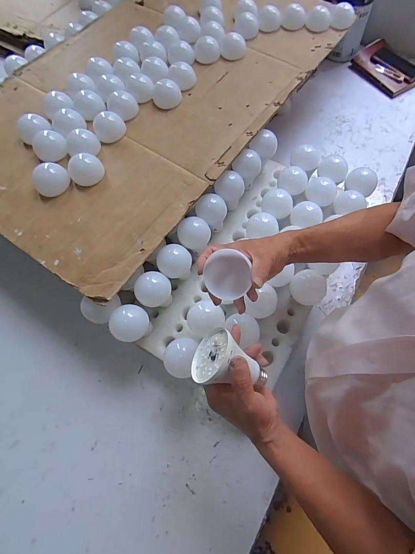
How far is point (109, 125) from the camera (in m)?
0.609
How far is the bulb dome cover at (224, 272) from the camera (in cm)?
38.9
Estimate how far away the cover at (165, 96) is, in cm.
66.5
